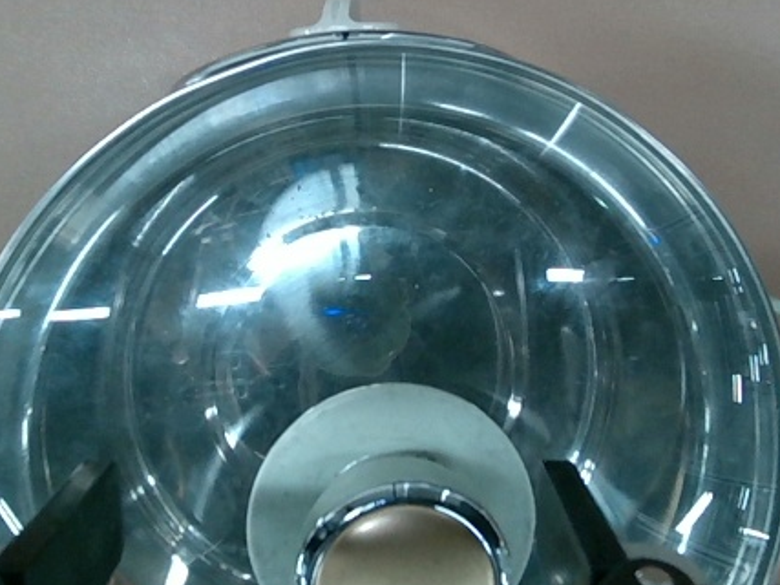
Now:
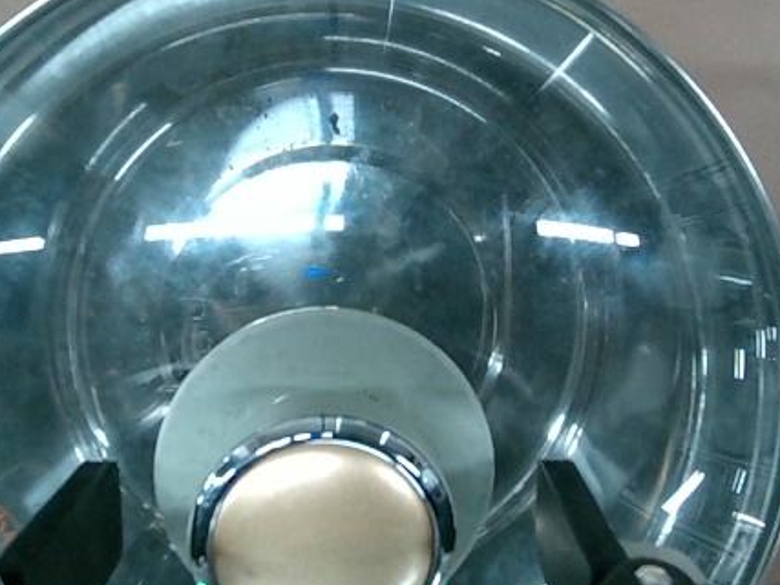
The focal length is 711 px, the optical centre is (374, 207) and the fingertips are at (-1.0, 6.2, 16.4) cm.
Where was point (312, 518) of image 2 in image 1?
[394, 570]
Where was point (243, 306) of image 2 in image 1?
[283, 362]
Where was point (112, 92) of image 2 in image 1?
[175, 186]
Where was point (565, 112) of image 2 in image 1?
[560, 175]
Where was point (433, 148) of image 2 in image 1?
[450, 210]
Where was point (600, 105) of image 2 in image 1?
[588, 169]
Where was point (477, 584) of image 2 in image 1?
out of view
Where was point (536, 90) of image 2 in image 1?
[533, 158]
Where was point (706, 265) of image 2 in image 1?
[696, 301]
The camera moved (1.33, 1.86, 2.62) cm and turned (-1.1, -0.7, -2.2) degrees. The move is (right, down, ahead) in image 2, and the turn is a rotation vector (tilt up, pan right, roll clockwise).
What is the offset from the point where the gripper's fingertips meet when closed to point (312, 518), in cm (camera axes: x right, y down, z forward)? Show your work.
Match in image 1: (394, 570)
Lens distortion: small
Corrected for the turn = (394, 570) rotated by (1.1, 0.7, 2.2) degrees = (389, 554)
Disparity in x = 389 - 312 = 77 px
Pixels from centre = 389 - 374 = 15 px
Depth = (focal length · move right - pixels from centre · move ahead) / disparity = (711 · 1.33 - 15 · 2.62) / 77 = (945.63 - 39.3) / 77 = 906.33 / 77 = 11.8 cm
Right of the camera = (x - centre x) · depth / focal length = (312 - 374) · 11.8 / 711 = -1.0 cm
Down from the camera = (y - centre y) · depth / focal length = (518 - 207) · 11.8 / 711 = 5.2 cm
Offset = (right, down, depth) - fingertips = (-1.0, 5.2, 11.8) - (-1.0, 6.2, 16.4) = (0.0, -1.0, -4.6) cm
If I closed now, would that point be between the fingertips? maybe
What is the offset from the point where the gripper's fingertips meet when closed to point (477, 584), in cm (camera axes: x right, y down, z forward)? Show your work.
Match in image 1: out of view, so can't triangulate
Depth ≈ 19.6 cm
Right of the camera = (x - centre x) · depth / focal length = (477 - 374) · 19.6 / 711 = 2.8 cm
Down from the camera = (y - centre y) · depth / focal length = (584 - 207) · 19.6 / 711 = 10.4 cm
Offset = (right, down, depth) - fingertips = (2.8, 10.4, 19.6) - (-1.0, 6.2, 16.4) = (3.8, 4.2, 3.2) cm
If I closed now, would that point be between the fingertips? no
